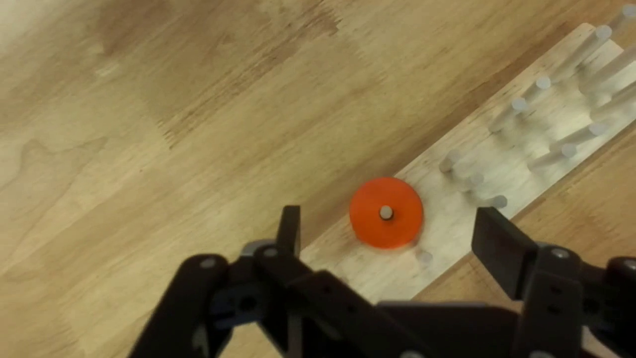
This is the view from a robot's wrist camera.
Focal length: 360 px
**Question:** Taking depth into account, what's the distance between the spot at (195, 119) and the spot at (576, 247) in centimeters? Just the number.
**Answer:** 22.8

**Question:** What depth would a depth sensor at the camera report for the spot at (396, 39) in centimeters? Just the number.
**Answer:** 22.3

**Question:** Which is the more distant of the spot at (576, 247) and the spot at (145, 161)?
**Answer:** spot at (145, 161)

**Question:** Guess how far the spot at (174, 168) is from the lens. Answer in centimeters. Just the number.
**Answer:** 23.0

**Question:** Depth estimate for the spot at (619, 249), please. Answer in centimeters. Just the number.
**Answer:** 18.4

**Question:** Would you say the spot at (195, 119) sits under 40 centimetres away from the camera? Return a boolean.
**Answer:** true

**Question:** Please tell me the depth of the spot at (137, 317) as seen from the camera. Answer in centimeters. Just the number.
**Answer:** 21.8

